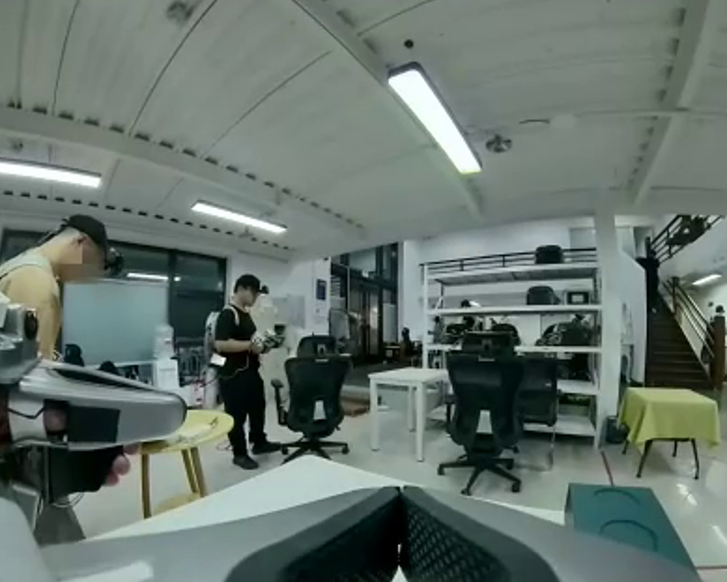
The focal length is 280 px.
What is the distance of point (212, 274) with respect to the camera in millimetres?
4983

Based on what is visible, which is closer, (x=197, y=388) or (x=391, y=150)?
(x=391, y=150)

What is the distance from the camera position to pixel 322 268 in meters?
6.456

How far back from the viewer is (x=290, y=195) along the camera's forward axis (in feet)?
11.809

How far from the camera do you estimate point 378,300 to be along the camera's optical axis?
21.943ft

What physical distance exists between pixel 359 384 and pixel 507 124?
446.8 centimetres

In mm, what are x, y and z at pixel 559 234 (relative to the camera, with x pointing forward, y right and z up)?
(6242, 4866, 1632)

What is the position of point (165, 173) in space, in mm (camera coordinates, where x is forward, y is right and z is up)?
(2865, -2190, 1375)

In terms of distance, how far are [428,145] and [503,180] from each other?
48.53 inches

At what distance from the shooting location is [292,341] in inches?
202.07

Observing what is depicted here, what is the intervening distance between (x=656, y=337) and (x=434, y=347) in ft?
14.710

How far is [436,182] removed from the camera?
3205 millimetres

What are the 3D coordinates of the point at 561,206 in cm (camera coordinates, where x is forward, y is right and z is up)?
(299.9, 236.3, 114.2)

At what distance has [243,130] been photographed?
2.350 meters

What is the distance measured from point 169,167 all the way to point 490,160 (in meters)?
3.075

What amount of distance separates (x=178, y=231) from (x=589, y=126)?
5.423 m

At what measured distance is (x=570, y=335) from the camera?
2.443 m

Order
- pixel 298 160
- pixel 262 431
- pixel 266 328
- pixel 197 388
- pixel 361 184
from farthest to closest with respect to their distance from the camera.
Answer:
pixel 266 328, pixel 197 388, pixel 361 184, pixel 298 160, pixel 262 431

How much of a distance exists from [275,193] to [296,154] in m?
0.784

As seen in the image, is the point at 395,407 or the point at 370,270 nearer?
the point at 395,407

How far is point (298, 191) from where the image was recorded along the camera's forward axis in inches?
138.43

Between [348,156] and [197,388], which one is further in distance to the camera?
[197,388]

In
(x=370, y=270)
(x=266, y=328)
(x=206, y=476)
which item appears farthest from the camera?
(x=370, y=270)
